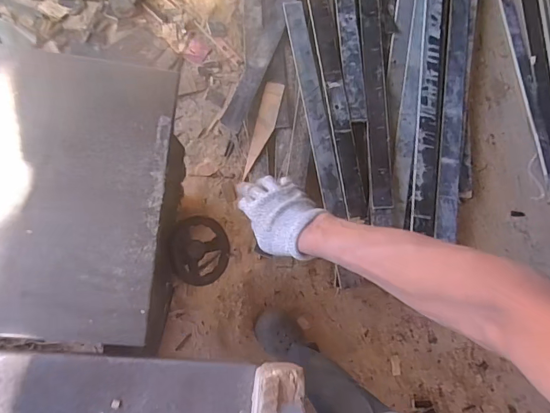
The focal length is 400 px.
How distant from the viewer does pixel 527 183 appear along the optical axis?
1.55m

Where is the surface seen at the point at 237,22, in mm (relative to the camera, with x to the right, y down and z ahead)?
(-130, -618, 1394)

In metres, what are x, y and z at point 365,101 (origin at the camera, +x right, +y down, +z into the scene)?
(0.291, -0.338, 1.335)

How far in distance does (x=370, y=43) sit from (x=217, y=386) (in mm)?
1215

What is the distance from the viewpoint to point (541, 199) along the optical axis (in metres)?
1.55

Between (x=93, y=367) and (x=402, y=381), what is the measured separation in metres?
1.16

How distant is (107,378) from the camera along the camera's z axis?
1.671 ft

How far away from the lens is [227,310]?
1.20m

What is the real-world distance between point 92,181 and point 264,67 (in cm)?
89.5

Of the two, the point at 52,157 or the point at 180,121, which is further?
the point at 180,121

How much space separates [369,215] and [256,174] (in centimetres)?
38.9

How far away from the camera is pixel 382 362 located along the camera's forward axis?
136.4 centimetres

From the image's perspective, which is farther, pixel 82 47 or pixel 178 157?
pixel 82 47

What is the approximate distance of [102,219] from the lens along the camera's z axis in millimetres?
549

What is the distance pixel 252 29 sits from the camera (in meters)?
1.36

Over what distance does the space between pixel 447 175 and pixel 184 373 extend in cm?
113.6

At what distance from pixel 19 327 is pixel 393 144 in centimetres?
119.2

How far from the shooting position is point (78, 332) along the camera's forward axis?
51.2cm

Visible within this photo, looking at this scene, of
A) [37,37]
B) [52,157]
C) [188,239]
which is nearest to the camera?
[52,157]

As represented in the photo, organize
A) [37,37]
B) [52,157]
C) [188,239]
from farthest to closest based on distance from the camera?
[37,37] → [188,239] → [52,157]

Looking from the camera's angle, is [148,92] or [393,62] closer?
[148,92]

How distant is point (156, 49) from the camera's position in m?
1.33

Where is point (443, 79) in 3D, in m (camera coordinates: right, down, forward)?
(0.578, -0.435, 1.426)
